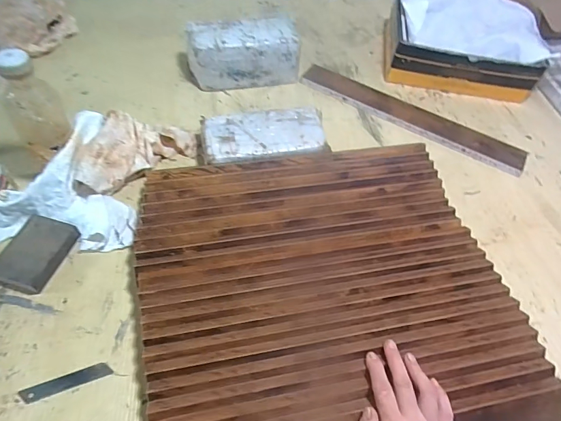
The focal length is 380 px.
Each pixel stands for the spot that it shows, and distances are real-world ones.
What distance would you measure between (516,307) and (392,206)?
0.208 metres

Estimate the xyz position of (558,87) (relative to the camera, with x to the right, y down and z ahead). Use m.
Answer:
(0.623, -0.275, 0.856)

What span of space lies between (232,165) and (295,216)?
0.454 ft

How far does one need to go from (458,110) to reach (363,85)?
0.687 feet

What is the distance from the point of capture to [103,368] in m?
0.469

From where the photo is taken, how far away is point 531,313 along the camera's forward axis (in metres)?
0.559

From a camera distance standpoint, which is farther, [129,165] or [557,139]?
[557,139]

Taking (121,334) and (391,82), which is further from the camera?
(391,82)

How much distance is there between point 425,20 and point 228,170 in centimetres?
59.7

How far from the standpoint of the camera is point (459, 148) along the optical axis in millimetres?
738

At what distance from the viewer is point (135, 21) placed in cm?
93.0

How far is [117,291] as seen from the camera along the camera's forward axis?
1.736 feet

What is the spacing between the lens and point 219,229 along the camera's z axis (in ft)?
1.755

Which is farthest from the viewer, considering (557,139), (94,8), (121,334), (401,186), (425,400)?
(94,8)

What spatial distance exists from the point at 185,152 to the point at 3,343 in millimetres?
382

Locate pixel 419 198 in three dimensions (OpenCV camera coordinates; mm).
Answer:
(218, -19, 598)

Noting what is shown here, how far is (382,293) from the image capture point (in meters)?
0.492

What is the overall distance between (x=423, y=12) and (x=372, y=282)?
639 mm

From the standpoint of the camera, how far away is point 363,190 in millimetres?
598

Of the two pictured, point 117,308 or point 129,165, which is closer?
point 117,308

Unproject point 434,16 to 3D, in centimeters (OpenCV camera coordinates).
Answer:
(34.4, -43.3, 85.2)

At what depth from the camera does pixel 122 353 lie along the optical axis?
481 millimetres

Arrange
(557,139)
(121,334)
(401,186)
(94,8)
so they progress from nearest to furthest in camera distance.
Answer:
(121,334), (401,186), (557,139), (94,8)
